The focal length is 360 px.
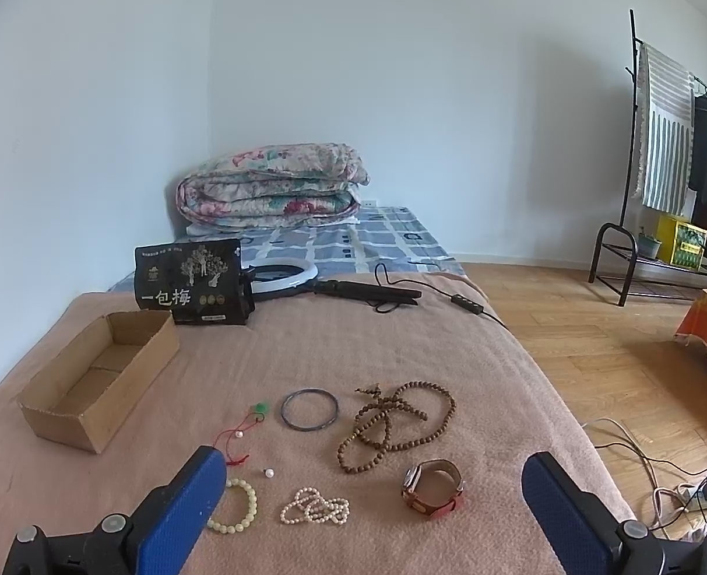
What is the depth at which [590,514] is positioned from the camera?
0.06 m

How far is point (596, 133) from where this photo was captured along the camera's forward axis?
1659mm

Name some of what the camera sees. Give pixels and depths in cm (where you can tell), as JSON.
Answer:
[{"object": "folded floral quilt", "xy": [272, 185], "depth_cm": 132.9}, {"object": "green charm", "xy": [260, 408], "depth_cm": 41.1}, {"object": "black printed bag", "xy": [190, 284], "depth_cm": 61.8}, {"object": "loose pearl", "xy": [269, 472], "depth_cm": 31.7}, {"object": "dark bangle", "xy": [310, 409]}, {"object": "pearl strand", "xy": [316, 508]}]

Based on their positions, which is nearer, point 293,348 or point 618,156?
point 293,348

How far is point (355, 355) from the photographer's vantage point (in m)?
0.53

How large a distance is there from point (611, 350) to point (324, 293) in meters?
1.14

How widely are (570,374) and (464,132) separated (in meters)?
1.31

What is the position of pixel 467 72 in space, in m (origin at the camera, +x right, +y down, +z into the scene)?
(0.566, -1.157, 1.583)

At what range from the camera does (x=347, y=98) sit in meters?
1.64

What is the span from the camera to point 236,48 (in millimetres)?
1495

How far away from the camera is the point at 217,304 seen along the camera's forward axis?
615 mm

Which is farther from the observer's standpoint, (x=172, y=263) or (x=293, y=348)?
(x=172, y=263)

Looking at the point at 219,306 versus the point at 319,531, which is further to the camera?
the point at 219,306

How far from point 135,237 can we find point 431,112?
4.815 feet

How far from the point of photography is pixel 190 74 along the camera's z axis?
1.34 meters

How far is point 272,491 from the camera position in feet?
0.99

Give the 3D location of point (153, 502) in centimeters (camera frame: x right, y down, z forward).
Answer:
(-5.3, 5.2, 6.9)

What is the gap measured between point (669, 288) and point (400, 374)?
96.92 inches
